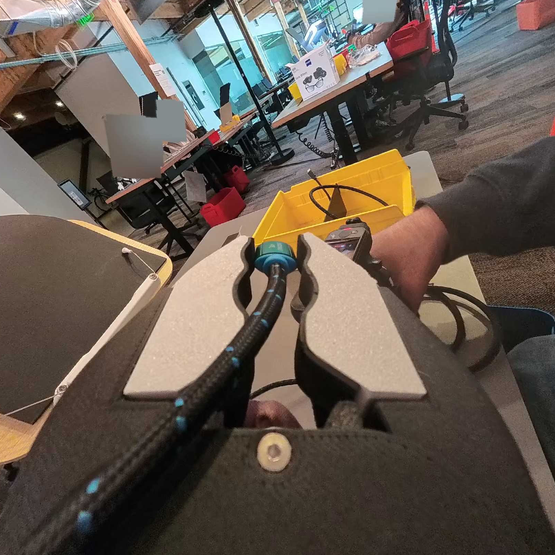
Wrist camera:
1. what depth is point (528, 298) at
1.012 meters
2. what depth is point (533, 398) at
0.298 meters
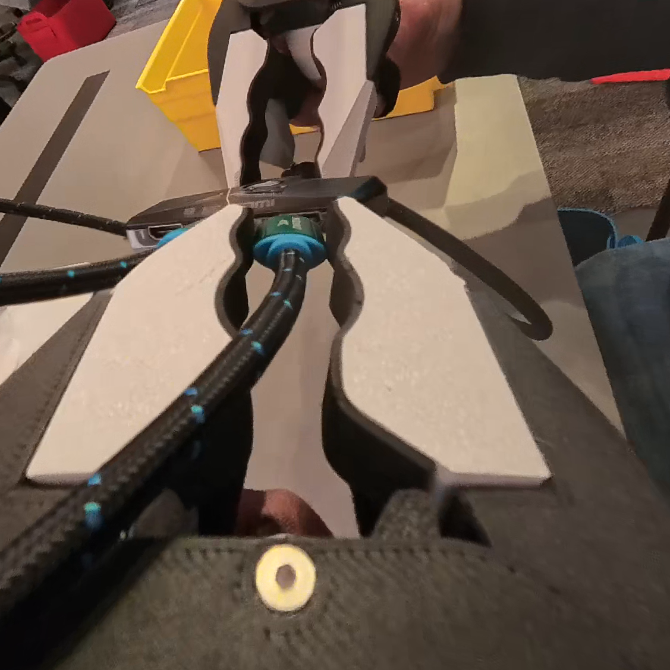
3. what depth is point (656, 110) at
1.208 meters
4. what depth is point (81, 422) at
0.069 meters
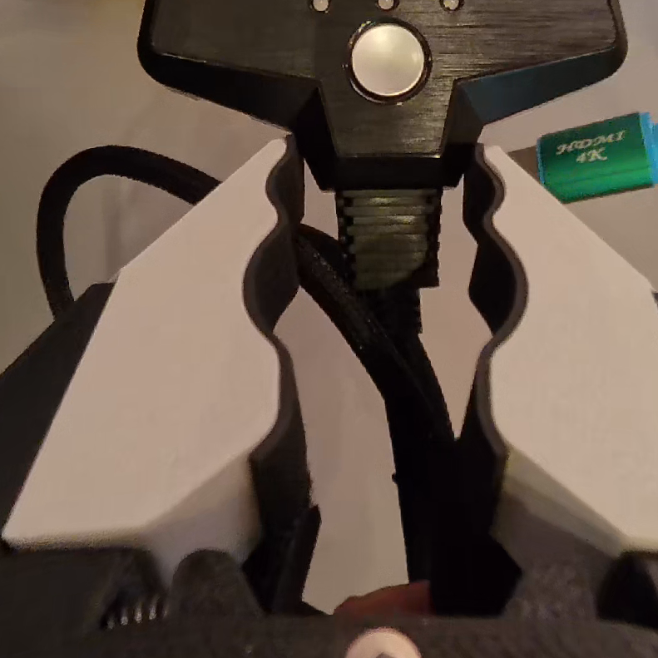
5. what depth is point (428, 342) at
0.335 meters
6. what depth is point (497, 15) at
0.124 meters
